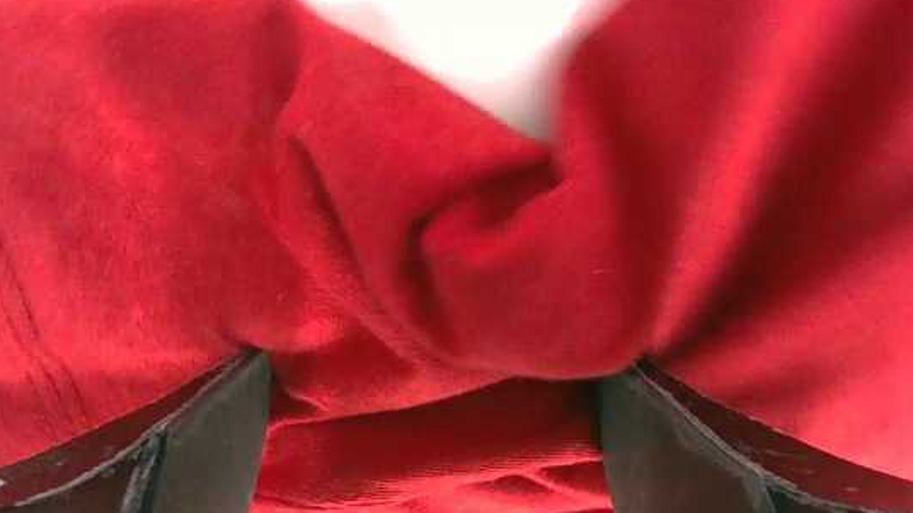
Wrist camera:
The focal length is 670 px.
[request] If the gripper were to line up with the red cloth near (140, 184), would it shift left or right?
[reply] left
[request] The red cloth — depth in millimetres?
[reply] 119 millimetres
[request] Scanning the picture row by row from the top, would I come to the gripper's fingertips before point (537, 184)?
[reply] no
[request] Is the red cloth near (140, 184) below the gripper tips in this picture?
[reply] no
